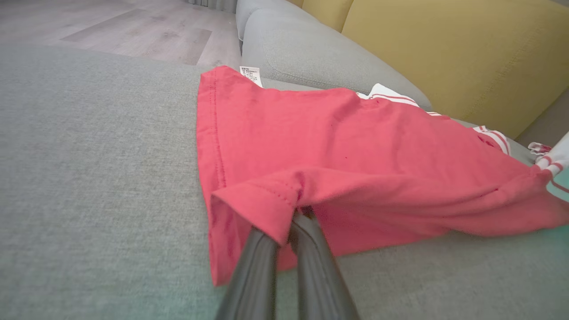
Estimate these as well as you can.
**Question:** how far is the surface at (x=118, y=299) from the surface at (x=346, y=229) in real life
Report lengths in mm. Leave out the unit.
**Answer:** 126

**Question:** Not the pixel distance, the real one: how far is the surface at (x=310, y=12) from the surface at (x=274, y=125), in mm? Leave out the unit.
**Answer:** 2274

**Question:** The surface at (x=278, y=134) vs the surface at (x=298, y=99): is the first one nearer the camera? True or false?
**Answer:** True.

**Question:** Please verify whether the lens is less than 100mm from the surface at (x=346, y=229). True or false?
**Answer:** False.

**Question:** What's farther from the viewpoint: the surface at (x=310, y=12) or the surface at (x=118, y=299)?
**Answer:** surface at (x=310, y=12)

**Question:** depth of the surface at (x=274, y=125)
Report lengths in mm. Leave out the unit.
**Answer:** 202

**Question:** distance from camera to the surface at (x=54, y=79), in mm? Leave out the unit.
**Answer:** 196

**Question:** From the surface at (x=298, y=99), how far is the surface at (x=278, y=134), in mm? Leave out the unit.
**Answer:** 80

